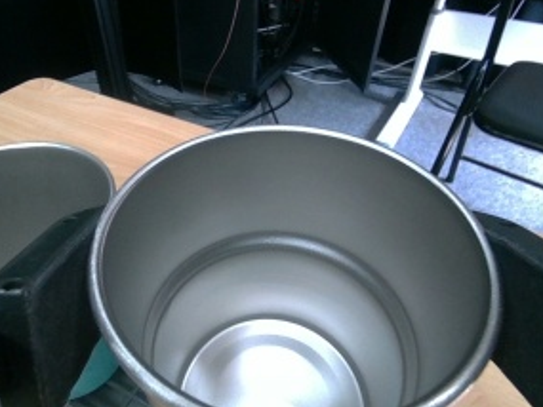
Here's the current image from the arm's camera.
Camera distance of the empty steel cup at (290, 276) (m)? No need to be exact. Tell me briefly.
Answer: Roughly 0.12 metres.
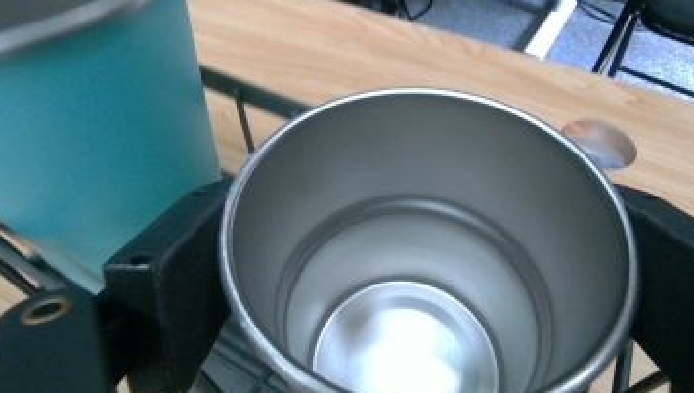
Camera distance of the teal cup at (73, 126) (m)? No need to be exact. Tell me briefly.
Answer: Roughly 0.09 metres.
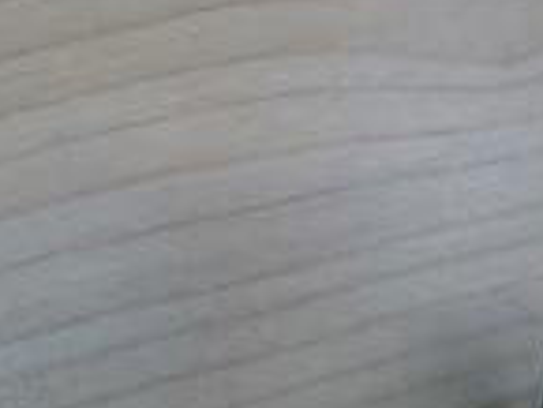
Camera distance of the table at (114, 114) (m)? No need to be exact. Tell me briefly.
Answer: Roughly 0.12 metres.
